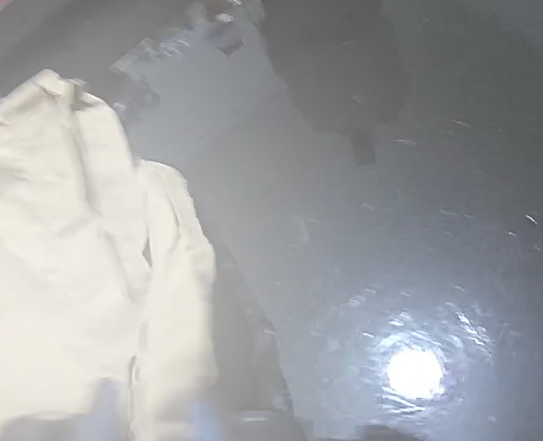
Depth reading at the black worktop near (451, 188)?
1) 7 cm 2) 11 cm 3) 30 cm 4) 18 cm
4

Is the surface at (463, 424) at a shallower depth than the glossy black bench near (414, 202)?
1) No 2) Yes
2

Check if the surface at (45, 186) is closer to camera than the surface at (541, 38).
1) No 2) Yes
2

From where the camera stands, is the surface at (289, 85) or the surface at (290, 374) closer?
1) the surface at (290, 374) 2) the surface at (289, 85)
1

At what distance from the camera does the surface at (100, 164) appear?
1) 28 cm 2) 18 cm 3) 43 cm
2

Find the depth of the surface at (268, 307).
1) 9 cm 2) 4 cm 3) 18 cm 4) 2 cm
3

